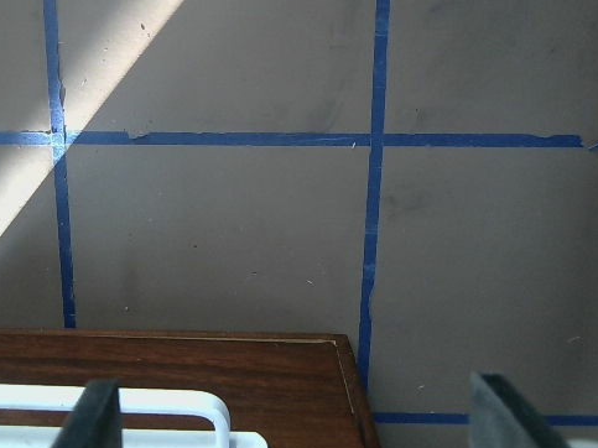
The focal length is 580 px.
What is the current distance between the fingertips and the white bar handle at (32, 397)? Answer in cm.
20.4
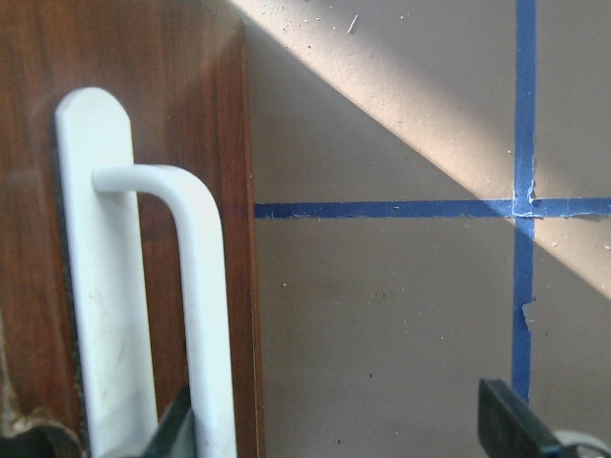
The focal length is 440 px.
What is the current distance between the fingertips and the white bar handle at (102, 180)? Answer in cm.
10.6
